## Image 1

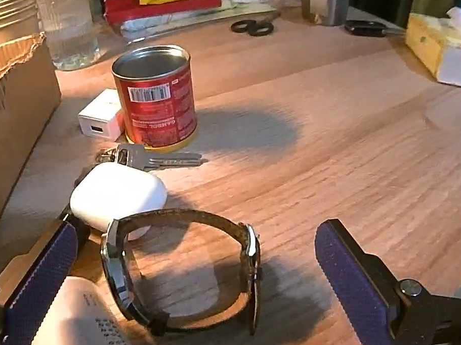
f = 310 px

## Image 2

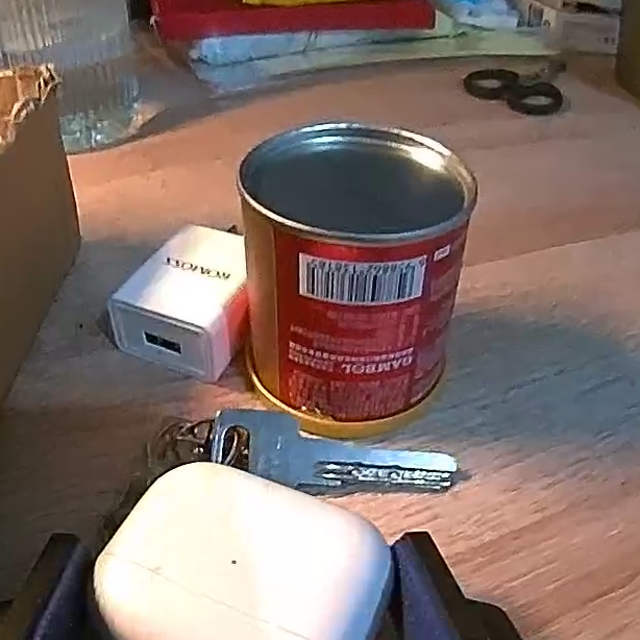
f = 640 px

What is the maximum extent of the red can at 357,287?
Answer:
around 79 mm
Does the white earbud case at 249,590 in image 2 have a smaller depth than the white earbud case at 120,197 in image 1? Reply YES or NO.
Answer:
YES
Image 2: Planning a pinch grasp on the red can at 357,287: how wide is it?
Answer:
around 47 mm
